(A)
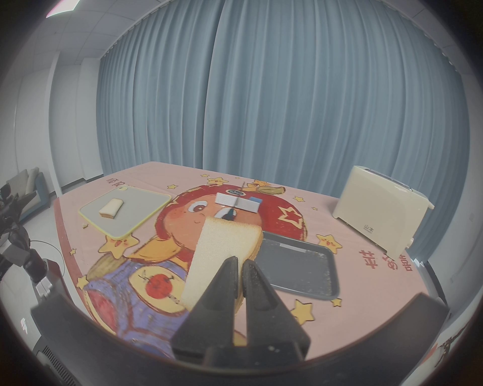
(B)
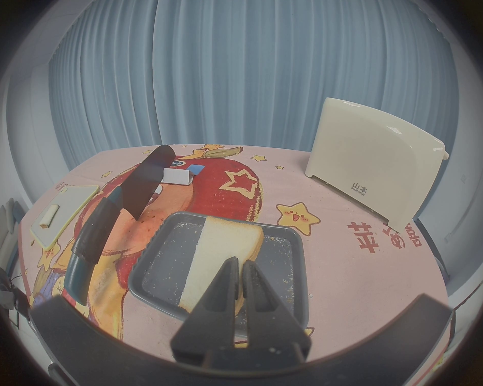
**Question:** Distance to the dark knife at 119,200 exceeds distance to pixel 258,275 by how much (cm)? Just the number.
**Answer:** 4.1

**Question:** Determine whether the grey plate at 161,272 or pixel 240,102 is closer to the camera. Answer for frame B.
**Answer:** grey plate at 161,272

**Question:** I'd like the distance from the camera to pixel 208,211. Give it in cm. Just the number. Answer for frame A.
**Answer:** 31.8

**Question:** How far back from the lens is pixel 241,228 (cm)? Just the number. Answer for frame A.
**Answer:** 10.4

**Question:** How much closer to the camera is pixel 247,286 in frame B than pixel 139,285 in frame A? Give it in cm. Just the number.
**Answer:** 6.7

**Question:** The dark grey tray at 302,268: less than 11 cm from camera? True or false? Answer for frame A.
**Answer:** False.

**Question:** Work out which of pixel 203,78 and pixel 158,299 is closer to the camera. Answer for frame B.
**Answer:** pixel 158,299

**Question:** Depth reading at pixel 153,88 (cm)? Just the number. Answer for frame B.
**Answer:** 67.3

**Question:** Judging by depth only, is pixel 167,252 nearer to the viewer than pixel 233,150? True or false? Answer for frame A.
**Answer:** True.

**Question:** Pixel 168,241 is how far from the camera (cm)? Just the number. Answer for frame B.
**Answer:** 13.5

